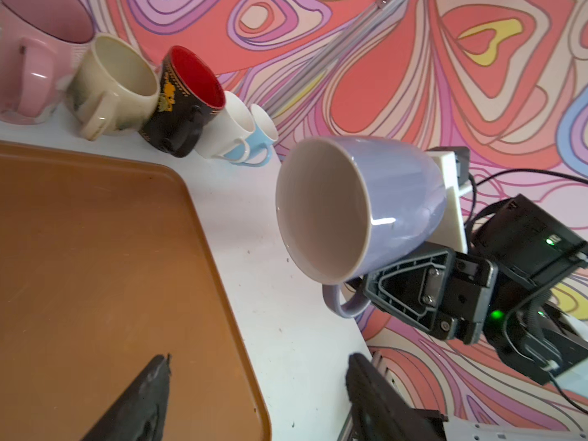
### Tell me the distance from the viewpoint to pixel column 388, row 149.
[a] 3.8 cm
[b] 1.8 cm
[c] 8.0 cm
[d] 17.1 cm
d

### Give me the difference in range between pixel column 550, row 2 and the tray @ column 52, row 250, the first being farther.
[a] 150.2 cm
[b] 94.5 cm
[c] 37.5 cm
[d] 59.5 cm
c

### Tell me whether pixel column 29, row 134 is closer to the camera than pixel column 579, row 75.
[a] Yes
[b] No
a

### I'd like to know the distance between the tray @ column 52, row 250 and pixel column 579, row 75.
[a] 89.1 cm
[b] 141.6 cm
a

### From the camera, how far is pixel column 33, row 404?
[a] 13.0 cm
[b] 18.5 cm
b

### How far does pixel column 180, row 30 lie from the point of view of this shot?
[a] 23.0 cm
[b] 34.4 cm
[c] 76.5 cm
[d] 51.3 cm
d

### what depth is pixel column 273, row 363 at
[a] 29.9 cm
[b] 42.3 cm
b

